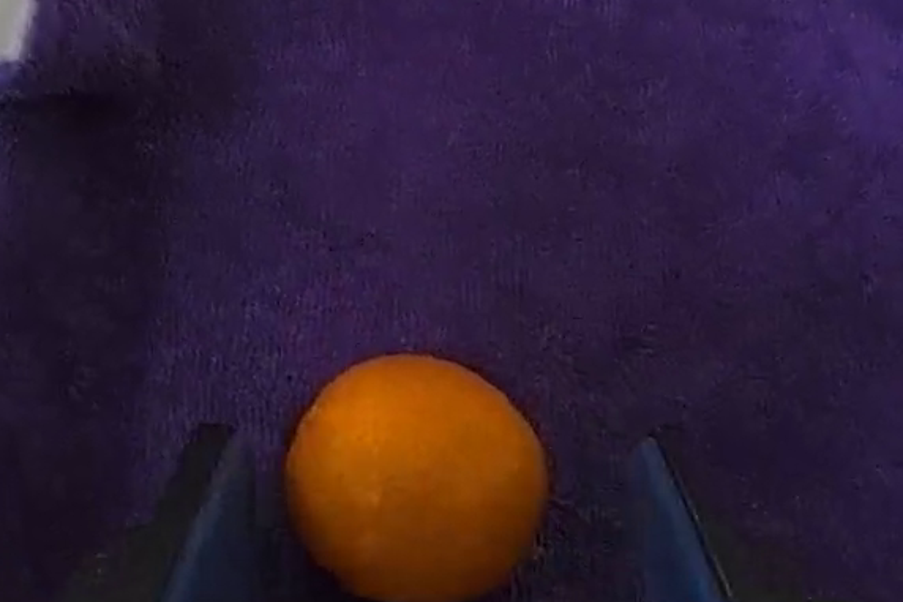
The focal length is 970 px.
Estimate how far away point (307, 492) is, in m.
0.12
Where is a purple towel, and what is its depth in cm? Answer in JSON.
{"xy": [883, 171], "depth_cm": 18.5}
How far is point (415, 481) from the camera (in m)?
0.12
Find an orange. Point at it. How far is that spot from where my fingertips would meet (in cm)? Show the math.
Where the fingertips would meet: pixel (441, 455), depth ≈ 13.1 cm
Orange: pixel (409, 471), depth ≈ 11.5 cm
Ahead = object depth - fingertip depth = 11.5 - 13.1 = -1.6 cm
Right of the fingertips ≈ -0.4 cm
Down from the fingertips ≈ -0.2 cm
Distance = sqrt(ahead^2 + right^2 + down^2) = sqrt((-1.6)^2 + (-0.4)^2 + (-0.2)^2) = 1.7 cm
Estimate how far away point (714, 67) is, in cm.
19.1
